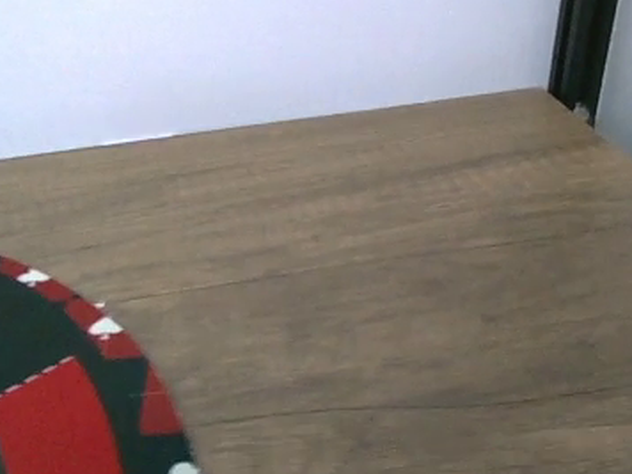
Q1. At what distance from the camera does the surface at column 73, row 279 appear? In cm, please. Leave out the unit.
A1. 33.3

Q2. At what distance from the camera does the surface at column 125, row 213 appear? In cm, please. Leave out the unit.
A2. 38.0

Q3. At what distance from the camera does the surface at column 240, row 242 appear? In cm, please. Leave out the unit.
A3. 35.2

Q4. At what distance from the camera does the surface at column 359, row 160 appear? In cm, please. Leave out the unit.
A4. 41.8

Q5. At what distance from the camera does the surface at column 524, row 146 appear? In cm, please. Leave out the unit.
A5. 42.2

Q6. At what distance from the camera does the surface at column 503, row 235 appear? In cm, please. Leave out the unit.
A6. 34.7

